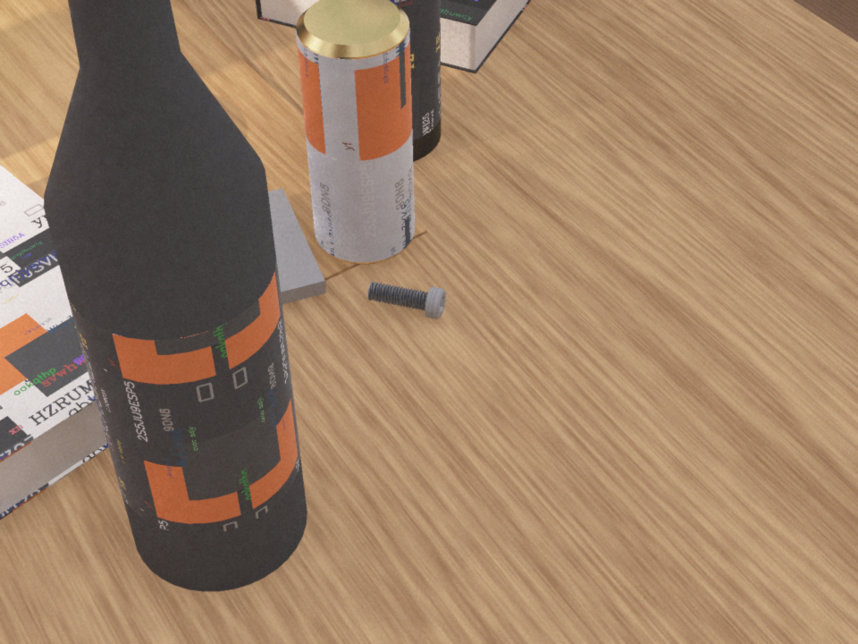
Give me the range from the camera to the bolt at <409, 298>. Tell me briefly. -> The depth at the bolt at <409, 298> is 68.4 cm.
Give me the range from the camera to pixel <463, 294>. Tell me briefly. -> The depth at pixel <463, 294> is 70.1 cm.
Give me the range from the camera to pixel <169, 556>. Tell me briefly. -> The depth at pixel <169, 556> is 56.2 cm.
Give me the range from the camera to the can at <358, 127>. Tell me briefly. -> The depth at the can at <358, 127> is 64.8 cm.
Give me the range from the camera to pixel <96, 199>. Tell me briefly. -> The depth at pixel <96, 199> is 43.8 cm.
